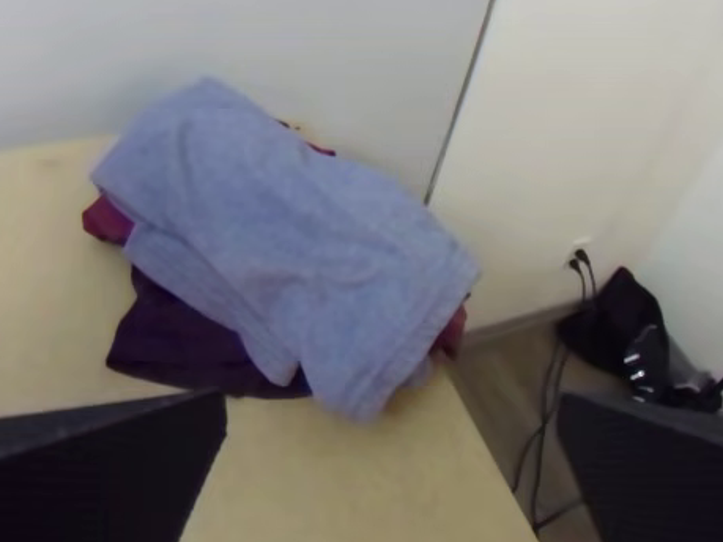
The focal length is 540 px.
the cloth at (287, 238) physical width	149mm
